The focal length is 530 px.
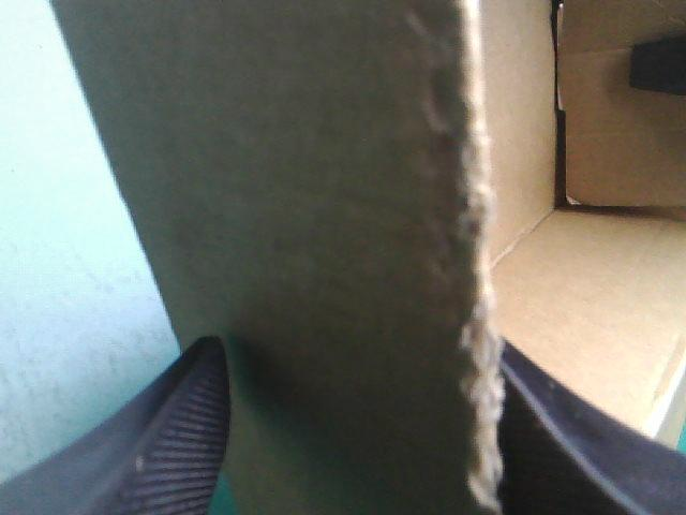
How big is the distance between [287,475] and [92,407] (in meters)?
0.227

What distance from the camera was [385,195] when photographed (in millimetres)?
81

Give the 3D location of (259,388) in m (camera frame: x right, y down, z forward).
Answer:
(-0.019, 0.038, 0.127)

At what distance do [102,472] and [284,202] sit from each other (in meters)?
0.050

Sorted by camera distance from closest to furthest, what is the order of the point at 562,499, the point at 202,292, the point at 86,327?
1. the point at 562,499
2. the point at 202,292
3. the point at 86,327

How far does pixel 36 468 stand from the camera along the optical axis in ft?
0.232

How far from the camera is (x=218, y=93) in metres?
0.097

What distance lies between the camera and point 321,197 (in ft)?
0.294

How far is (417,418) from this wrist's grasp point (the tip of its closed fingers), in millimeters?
30

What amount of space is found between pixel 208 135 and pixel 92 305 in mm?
285

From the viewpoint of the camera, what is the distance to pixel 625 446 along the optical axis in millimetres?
72

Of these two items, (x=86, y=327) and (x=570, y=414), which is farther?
(x=86, y=327)

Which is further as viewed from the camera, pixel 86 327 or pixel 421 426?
pixel 86 327

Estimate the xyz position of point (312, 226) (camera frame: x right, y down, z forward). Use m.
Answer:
(-0.005, -0.001, 0.093)

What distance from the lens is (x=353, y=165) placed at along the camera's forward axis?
8.3 cm

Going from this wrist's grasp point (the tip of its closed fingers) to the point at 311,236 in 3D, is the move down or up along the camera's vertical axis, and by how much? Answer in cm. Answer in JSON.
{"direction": "up", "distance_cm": 3.1}

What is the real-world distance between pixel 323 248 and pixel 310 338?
0.022m

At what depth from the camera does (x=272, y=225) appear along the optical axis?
0.100 meters

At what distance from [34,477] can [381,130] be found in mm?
65

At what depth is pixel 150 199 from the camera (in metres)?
0.128

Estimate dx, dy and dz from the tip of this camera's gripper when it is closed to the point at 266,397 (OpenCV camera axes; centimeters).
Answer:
(-1.9, 0.8, 0.6)

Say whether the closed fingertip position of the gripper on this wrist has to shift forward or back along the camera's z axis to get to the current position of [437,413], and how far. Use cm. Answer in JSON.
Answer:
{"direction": "back", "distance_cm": 3.1}

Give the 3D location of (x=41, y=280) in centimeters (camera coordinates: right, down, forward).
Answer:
(-18.9, 3.1, 34.0)

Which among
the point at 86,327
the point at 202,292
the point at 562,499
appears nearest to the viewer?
the point at 562,499

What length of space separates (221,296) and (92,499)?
0.064 metres

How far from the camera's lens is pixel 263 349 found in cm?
11.9

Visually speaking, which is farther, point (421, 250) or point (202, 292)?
point (202, 292)
